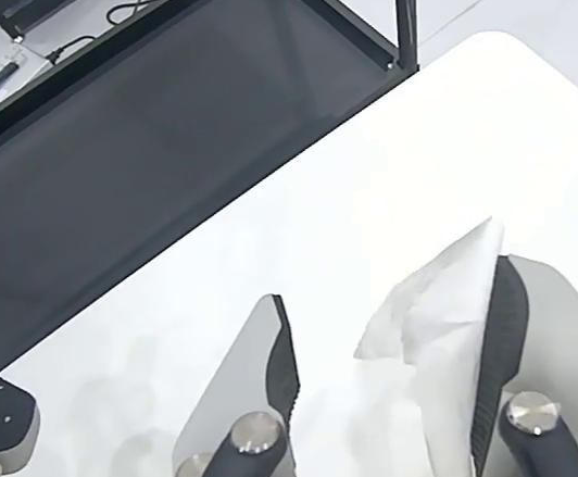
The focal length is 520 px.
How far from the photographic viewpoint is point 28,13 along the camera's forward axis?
1.374m

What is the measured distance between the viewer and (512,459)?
0.075 metres

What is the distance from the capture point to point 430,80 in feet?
1.470

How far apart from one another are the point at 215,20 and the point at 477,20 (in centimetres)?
69.8

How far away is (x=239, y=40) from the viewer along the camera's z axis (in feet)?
2.644

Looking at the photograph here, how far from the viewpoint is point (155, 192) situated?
0.713m

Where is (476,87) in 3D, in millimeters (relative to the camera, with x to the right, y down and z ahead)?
(156, -125, 434)

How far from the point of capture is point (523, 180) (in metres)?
0.385

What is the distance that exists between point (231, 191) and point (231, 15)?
11.95 inches

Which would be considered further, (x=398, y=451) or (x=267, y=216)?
(x=267, y=216)

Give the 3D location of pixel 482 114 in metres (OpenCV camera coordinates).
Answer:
(0.157, -0.099, 0.421)

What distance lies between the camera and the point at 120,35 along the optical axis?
0.828 m

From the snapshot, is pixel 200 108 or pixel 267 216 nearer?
pixel 267 216

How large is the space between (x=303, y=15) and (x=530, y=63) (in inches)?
17.52

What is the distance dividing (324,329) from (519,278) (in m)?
0.282

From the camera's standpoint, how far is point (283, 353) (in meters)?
0.107

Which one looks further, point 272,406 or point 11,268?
point 11,268
